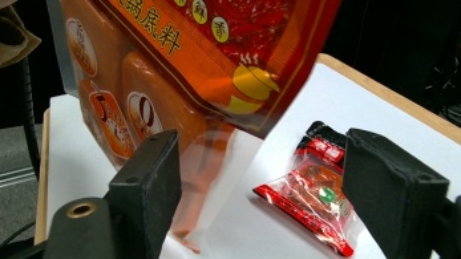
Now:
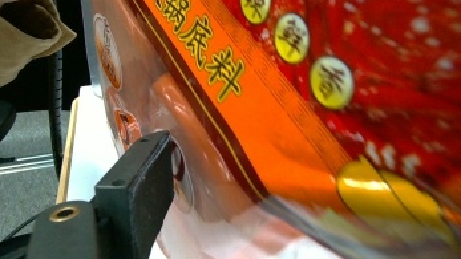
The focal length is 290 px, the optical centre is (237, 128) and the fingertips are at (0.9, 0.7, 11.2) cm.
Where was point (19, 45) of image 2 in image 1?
out of view
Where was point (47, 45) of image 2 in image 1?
[16, 52]
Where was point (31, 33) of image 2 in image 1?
[2, 41]
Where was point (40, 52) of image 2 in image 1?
[10, 58]
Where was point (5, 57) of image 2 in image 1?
out of view
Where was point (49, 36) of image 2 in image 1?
[18, 43]
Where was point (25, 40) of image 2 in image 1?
out of view
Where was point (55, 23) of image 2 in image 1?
[20, 31]
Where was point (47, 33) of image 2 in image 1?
[15, 40]
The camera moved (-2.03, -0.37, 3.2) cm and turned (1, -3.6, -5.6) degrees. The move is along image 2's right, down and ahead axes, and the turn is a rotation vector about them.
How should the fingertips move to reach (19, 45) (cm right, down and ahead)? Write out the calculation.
In image 1: out of view, so can't triangulate
Estimated depth ~ 22.3 cm
Right of the camera ~ -17.0 cm
Down from the camera ~ -6.5 cm
Offset = (right, down, depth) - fingertips = (-17.0, -6.5, 22.3) - (0.9, 0.7, 11.2) = (-17.9, -7.2, 11.1) cm
Would closing now pinch that exact spot? no
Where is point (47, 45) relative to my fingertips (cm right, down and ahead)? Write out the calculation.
In image 1: (16, 52)
Lens distortion: small
With the camera's turn undone = (16, 52) rotated by (-1, 3.6, 5.6) degrees = (52, 41)
Shift in x = 52 - 47 = 5 px, too small to triangulate
Estimated depth ~ 23.7 cm
Right of the camera ~ -15.7 cm
Down from the camera ~ -6.9 cm
Offset = (right, down, depth) - fingertips = (-15.7, -6.9, 23.7) - (0.9, 0.7, 11.2) = (-16.6, -7.6, 12.5) cm
Would closing now pinch that exact spot? no
